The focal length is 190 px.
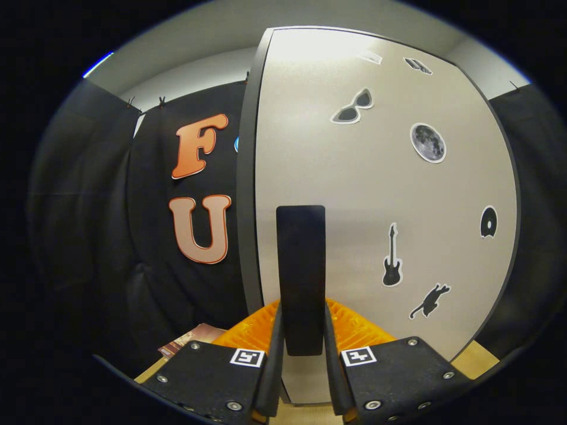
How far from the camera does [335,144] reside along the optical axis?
0.152m

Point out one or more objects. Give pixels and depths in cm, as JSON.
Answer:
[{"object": "tall black upright handle", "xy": [301, 277], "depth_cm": 12.1}, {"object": "pale grey sticker-dotted cabinet door", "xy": [383, 195], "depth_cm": 14.8}]

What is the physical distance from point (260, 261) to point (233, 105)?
893 mm

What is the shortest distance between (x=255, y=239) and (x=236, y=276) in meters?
0.679

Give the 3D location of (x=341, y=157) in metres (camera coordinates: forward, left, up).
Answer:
(0.151, -0.047, 0.054)

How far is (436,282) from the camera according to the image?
5.55 inches

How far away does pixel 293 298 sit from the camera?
12.1 centimetres

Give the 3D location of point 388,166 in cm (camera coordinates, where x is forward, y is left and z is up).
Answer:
(14.7, -9.0, 4.8)

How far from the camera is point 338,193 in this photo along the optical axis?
0.151 metres

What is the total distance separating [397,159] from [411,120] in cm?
5.9

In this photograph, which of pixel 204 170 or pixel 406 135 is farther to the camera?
pixel 204 170

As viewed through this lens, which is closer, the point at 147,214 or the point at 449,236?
the point at 449,236

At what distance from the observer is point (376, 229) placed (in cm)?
14.9

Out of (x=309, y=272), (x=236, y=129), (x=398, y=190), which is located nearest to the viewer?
(x=309, y=272)

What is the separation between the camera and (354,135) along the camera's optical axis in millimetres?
150

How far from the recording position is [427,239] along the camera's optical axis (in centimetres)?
14.3

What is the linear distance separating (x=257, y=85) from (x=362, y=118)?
4.46 inches

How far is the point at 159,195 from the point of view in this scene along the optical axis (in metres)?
0.821
